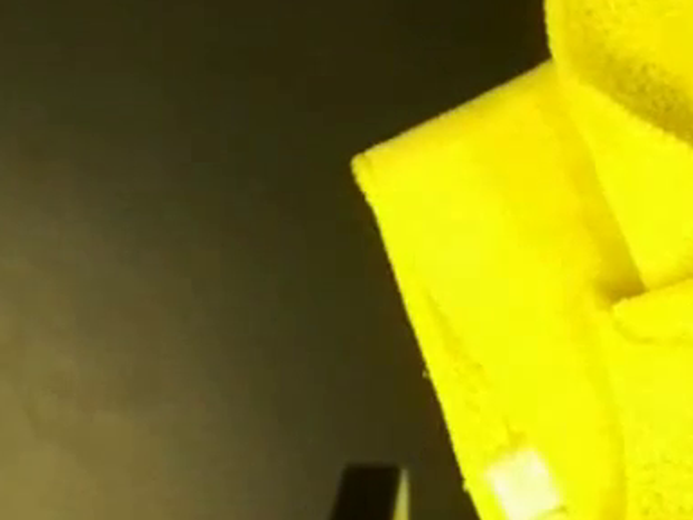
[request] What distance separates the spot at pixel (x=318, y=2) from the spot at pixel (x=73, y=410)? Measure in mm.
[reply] 124 mm
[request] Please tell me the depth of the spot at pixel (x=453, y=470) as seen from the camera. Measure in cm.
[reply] 33 cm
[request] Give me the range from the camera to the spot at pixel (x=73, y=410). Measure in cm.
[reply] 35 cm
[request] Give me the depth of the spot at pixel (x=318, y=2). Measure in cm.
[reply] 32 cm
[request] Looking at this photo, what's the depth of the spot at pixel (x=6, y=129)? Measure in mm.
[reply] 345 mm
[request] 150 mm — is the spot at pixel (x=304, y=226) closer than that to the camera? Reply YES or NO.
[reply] NO
